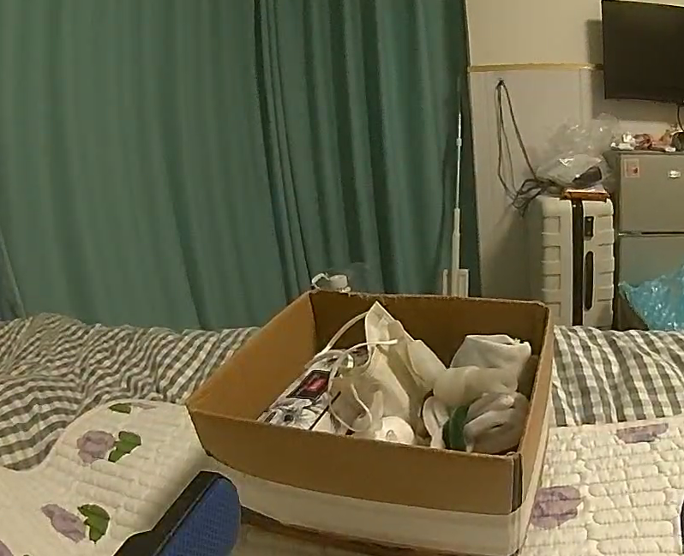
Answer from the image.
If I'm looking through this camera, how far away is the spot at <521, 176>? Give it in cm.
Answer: 208.2 centimetres
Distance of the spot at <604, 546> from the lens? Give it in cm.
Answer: 28.4 centimetres
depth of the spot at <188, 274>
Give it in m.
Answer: 1.776 metres
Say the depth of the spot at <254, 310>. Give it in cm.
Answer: 220.1 centimetres
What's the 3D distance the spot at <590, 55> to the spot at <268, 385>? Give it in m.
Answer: 2.045 metres
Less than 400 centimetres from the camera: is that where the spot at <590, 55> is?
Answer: Yes
